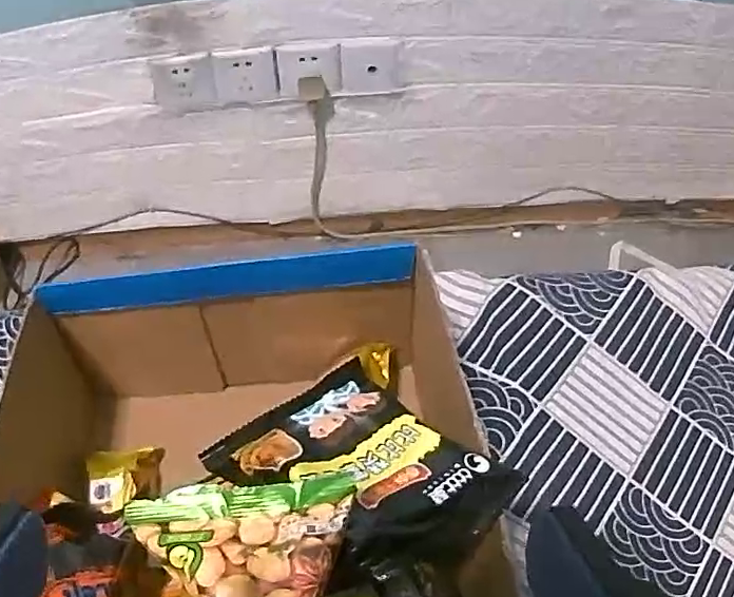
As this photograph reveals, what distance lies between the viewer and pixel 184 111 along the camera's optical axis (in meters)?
0.864

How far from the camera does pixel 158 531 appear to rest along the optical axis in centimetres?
20.8

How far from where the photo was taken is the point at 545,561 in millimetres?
103

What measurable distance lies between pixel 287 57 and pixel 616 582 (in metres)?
0.833

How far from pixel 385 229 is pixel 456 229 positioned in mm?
117

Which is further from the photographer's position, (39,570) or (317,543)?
(317,543)

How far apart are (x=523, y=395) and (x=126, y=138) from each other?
2.379 ft

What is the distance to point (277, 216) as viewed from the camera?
40.46 inches

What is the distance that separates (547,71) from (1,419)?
82.9 centimetres

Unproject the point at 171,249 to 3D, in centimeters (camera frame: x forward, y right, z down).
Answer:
(102.8, -31.9, -8.2)

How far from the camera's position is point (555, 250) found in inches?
40.63

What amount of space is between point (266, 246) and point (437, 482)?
0.825 m

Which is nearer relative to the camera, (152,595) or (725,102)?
(152,595)

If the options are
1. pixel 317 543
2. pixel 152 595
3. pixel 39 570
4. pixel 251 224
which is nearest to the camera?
pixel 39 570

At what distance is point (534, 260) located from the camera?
3.344 ft

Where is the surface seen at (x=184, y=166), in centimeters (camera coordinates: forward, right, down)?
(93.4, -27.1, -20.2)

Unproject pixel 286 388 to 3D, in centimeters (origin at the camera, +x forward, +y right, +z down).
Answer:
(42.0, -5.3, 5.9)

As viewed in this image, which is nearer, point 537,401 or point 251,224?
point 537,401

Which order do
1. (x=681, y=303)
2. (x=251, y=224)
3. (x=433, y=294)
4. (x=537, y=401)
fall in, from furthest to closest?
(x=251, y=224) > (x=681, y=303) > (x=537, y=401) > (x=433, y=294)

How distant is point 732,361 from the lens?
0.435 metres

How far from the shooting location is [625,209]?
3.511 ft

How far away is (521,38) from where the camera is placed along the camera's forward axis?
826mm

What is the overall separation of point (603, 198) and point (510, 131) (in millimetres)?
232
